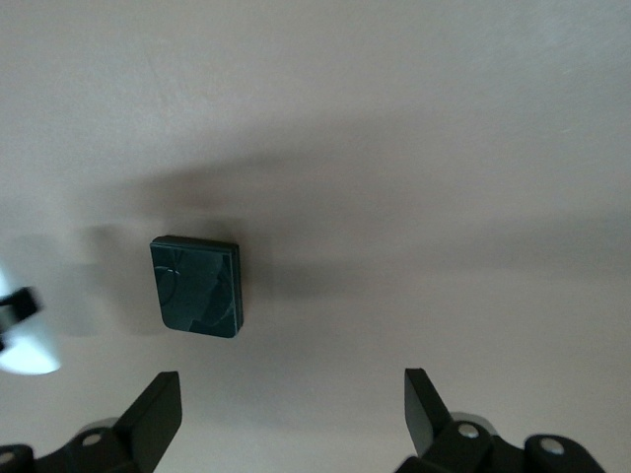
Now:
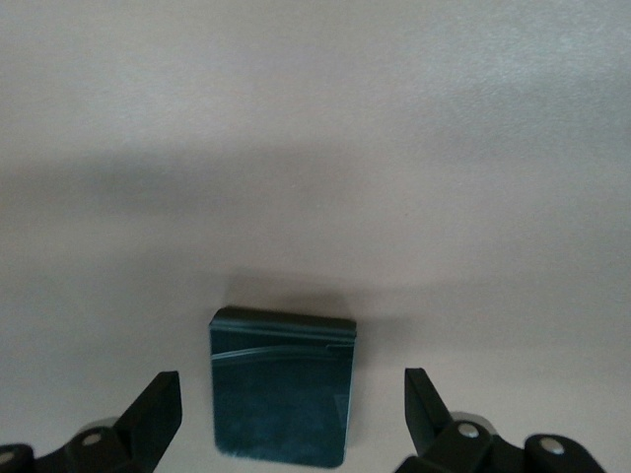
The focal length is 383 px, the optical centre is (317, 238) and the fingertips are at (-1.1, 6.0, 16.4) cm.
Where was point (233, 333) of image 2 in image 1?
[166, 249]
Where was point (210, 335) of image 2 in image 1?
[151, 250]
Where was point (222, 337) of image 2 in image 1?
[160, 251]
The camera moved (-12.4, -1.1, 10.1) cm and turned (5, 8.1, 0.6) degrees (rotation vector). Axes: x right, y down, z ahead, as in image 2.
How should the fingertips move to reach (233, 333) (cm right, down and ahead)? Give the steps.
Same point in image 1: (166, 249)
Lens distortion: small
Corrected for the turn = (166, 249) rotated by (-5, -8.1, -0.6) degrees = (98, 287)
Shift in x = 98 - 233 = -135 px
Pixels from centre = 98 - 317 = -219 px
Depth = (focal length · move right - pixels from centre · move ahead) / shift = (383 · (-12.4) - (-219) · 10.1) / (-135) = (-4749.2 - (-2211.9)) / (-135) = -2537.3 / (-135) = 18.8 cm
Right of the camera = (x - centre x) · depth / focal length = (233 - 317) · 18.8 / 383 = -4.1 cm
Down from the camera = (y - centre y) · depth / focal length = (333 - 238) · 18.8 / 383 = 4.7 cm
Offset = (right, down, depth) - fingertips = (-4.1, 4.7, 18.8) - (-1.1, 6.0, 16.4) = (-3.0, -1.3, 2.4) cm
Is that point where the fingertips would close? no
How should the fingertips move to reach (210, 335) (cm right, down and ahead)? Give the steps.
Same point in image 1: (151, 250)
Lens distortion: small
Corrected for the turn = (151, 250) rotated by (-5, -8.1, -0.6) degrees = (81, 288)
Shift in x = 81 - 210 = -129 px
Pixels from centre = 81 - 317 = -236 px
Depth = (focal length · move right - pixels from centre · move ahead) / shift = (383 · (-12.4) - (-236) · 10.1) / (-129) = (-4749.2 - (-2383.6)) / (-129) = -2365.6 / (-129) = 18.3 cm
Right of the camera = (x - centre x) · depth / focal length = (210 - 317) · 18.3 / 383 = -5.1 cm
Down from the camera = (y - centre y) · depth / focal length = (335 - 238) · 18.3 / 383 = 4.6 cm
Offset = (right, down, depth) - fingertips = (-5.1, 4.6, 18.3) - (-1.1, 6.0, 16.4) = (-4.0, -1.4, 1.9) cm
Is that point where the fingertips would close? no
